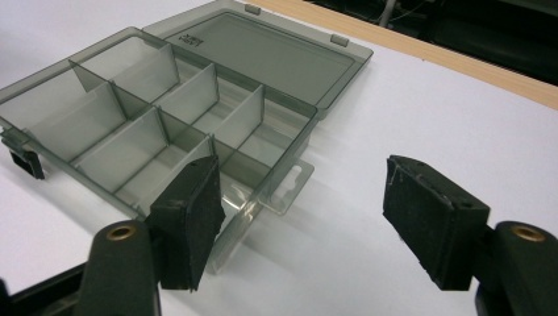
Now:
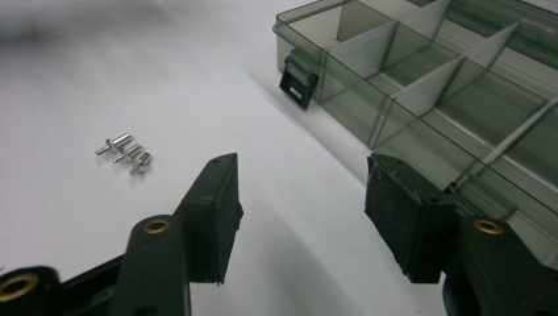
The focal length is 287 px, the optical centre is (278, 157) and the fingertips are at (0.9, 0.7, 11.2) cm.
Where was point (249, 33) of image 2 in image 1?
out of view
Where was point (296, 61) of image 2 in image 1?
[9, 143]
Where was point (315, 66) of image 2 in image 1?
[24, 145]
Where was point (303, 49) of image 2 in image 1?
[8, 133]
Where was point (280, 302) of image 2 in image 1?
out of view
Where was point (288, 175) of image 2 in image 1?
[19, 251]
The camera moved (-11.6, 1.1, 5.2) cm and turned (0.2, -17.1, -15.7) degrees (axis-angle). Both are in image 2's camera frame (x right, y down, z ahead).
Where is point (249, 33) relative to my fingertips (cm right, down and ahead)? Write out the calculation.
Same point in image 1: out of view, so can't triangulate
Estimated depth ≈ 25.2 cm
Right of the camera = (x − centre x) × depth ÷ focal length = (249 − 278) × 25.2 ÷ 287 = -2.5 cm
Down from the camera = (y − centre y) × depth ÷ focal length = (33 − 157) × 25.2 ÷ 287 = -10.9 cm
Offset = (right, down, depth) − fingertips = (-2.5, -10.9, 25.2) − (0.9, 0.7, 11.2) = (-3.4, -11.6, 14.0) cm
Between the fingers? no
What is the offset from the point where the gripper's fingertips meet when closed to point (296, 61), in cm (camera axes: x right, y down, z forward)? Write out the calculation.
Same point in image 1: (9, 143)
Lens distortion: small
Without the rotation = (9, 143) rotated by (-0.2, 17.1, 15.7) degrees = (147, 98)
Parallax in x = 147 − 296 = -149 px
Pixels from centre = 147 − 278 = -131 px
Depth = (focal length × move right − pixels from centre × move ahead) ÷ parallax = (287 × (-11.6) − (-131) × 5.2) ÷ (-149) = (-3329.2 − (-681.2)) ÷ (-149) = -2648 ÷ (-149) = 17.8 cm
Right of the camera = (x − centre x) × depth ÷ focal length = (296 − 278) × 17.8 ÷ 287 = 1.1 cm
Down from the camera = (y − centre y) × depth ÷ focal length = (61 − 157) × 17.8 ÷ 287 = -6.0 cm
Offset = (right, down, depth) − fingertips = (1.1, -6.0, 17.8) − (0.9, 0.7, 11.2) = (0.2, -6.7, 6.6) cm
Between the fingers? no
